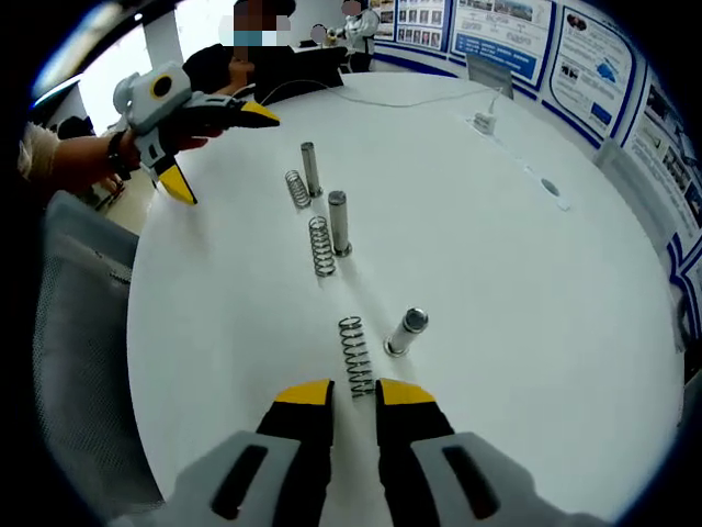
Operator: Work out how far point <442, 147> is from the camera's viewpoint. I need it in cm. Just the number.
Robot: 28
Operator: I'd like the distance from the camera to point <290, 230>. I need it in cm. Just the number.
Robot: 20
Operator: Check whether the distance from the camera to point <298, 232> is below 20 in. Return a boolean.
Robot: True
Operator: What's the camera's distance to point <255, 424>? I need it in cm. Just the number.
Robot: 12
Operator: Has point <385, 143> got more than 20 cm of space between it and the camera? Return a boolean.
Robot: True
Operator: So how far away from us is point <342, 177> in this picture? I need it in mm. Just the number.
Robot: 237
